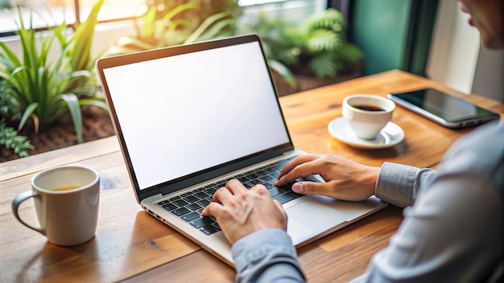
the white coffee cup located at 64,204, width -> 0.100m.
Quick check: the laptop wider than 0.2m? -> Yes.
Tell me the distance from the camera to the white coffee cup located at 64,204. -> 1.010m.
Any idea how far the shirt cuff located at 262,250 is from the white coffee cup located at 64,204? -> 0.252m.
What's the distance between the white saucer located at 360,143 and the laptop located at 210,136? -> 0.264m.
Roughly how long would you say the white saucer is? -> 0.126m.
